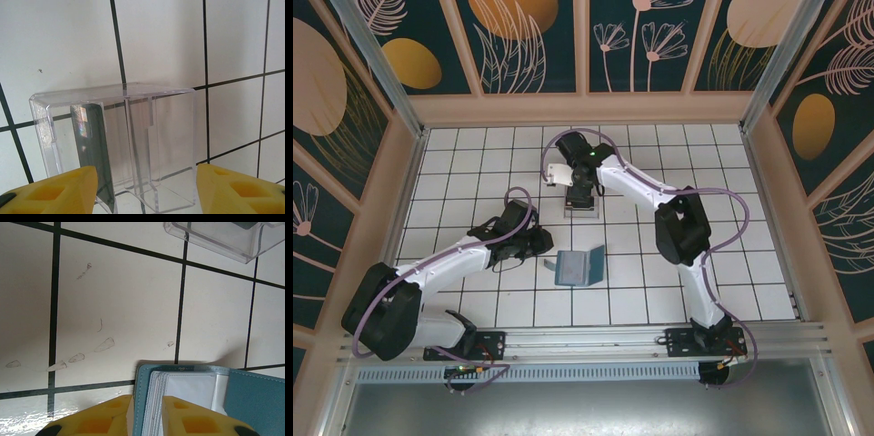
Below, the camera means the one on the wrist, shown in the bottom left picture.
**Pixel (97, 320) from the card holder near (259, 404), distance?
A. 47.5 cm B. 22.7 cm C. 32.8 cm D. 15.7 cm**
D

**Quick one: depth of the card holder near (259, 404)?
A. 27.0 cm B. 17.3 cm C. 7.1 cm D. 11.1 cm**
B

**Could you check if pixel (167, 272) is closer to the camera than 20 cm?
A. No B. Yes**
B

